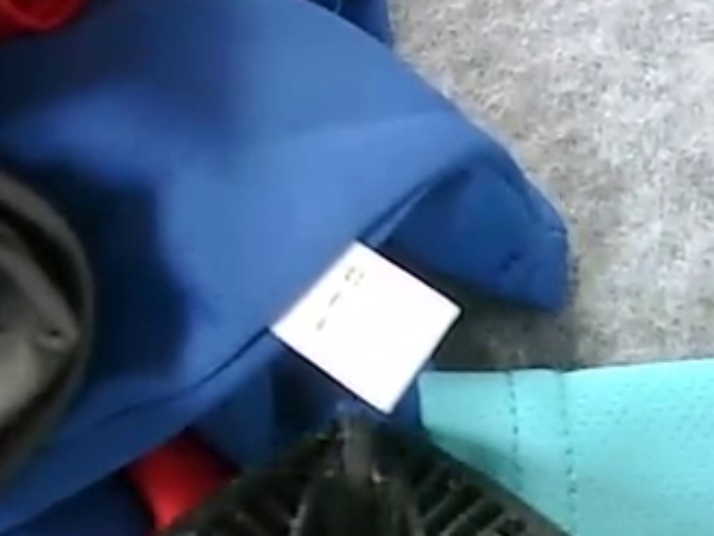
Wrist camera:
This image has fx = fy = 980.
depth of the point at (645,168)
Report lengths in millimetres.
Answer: Approx. 154 mm.
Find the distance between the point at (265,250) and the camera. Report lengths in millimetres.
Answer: Approx. 112 mm.
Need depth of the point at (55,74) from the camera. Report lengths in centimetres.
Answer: Approx. 12 cm.
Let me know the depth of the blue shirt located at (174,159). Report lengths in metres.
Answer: Approx. 0.12 m.
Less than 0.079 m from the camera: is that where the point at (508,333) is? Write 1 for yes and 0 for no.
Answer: 0
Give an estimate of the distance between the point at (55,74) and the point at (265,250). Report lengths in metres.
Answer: Approx. 0.04 m.
